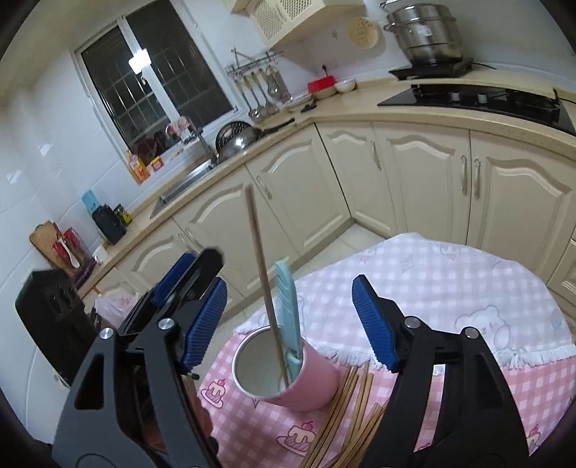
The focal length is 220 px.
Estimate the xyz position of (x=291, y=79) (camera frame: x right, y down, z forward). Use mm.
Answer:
(9, -1104, 1475)

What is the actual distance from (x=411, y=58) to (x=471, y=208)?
0.598 m

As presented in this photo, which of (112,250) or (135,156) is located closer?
(112,250)

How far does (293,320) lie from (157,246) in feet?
3.273

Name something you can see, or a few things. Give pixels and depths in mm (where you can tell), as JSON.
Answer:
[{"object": "teal knife", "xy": [289, 309], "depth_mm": 177}, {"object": "pink cup", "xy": [288, 374]}, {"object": "pink checked tablecloth", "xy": [480, 390]}]

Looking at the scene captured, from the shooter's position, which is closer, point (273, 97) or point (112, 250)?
point (112, 250)

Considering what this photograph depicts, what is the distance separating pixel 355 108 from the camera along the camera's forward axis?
0.848 metres

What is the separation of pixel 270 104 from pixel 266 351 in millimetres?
1613

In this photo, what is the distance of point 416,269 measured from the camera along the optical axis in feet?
0.936

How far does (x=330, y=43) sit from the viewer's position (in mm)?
1172

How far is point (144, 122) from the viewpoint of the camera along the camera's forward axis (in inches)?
47.66

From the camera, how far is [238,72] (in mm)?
1289

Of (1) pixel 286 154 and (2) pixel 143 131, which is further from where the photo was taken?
(2) pixel 143 131

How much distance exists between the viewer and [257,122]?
4.838 ft

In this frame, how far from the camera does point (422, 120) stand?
54.0 centimetres

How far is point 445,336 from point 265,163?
41.66 inches

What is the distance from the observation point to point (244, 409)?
224 millimetres

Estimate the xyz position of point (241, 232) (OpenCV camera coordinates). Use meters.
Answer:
(-0.248, 0.054, 1.122)
